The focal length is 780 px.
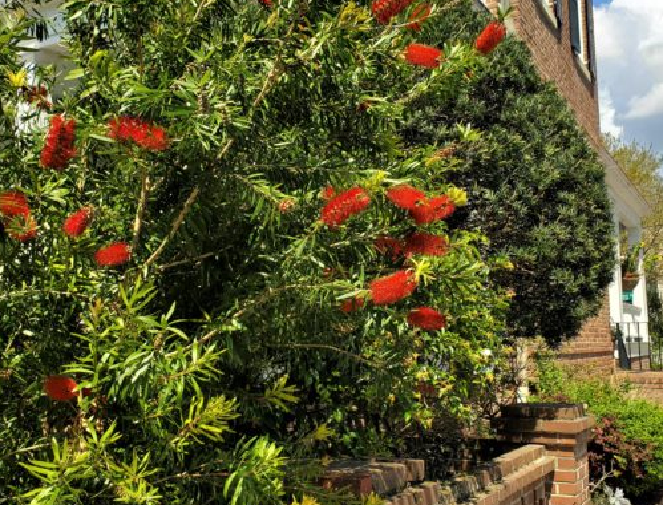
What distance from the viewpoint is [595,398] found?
8.86m

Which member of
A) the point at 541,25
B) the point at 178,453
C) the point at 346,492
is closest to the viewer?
the point at 178,453

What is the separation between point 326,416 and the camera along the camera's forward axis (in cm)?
343

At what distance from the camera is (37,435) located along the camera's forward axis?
6.65ft

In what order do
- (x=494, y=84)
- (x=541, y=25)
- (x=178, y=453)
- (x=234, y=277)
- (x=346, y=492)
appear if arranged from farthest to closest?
(x=541, y=25), (x=494, y=84), (x=346, y=492), (x=234, y=277), (x=178, y=453)

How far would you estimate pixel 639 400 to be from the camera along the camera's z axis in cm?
937

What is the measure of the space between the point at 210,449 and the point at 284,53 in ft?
3.43

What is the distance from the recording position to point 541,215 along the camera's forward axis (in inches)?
220

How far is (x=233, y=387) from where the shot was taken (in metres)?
2.39

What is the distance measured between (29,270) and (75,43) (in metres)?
0.68

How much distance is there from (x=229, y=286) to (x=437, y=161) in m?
1.00

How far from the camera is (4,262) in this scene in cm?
173

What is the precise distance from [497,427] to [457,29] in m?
2.75

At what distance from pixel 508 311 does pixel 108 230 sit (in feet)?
14.2

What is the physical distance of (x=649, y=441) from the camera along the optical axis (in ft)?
27.8

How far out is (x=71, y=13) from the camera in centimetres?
206

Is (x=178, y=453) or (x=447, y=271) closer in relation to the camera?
(x=178, y=453)

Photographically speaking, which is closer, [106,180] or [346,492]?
[106,180]

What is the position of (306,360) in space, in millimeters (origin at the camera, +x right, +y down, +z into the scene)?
(-93, 394, 2852)

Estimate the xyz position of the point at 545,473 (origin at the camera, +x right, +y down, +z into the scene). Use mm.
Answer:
(1372, 1423, 5149)

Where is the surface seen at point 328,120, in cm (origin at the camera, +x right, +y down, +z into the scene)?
(-1, -38, 223)

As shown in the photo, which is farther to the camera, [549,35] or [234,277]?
[549,35]

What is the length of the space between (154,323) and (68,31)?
1068mm
